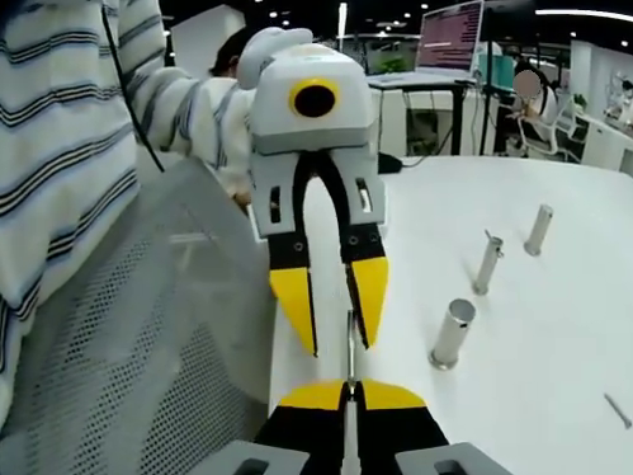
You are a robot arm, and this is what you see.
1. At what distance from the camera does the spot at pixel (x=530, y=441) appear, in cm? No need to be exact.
10cm
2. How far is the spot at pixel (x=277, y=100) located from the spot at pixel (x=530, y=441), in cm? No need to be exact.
28cm
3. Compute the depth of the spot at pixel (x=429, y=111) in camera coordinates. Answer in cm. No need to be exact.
185cm
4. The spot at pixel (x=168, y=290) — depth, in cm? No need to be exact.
20cm
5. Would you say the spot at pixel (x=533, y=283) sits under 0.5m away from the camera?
yes
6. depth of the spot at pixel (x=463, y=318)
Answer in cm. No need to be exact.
14cm
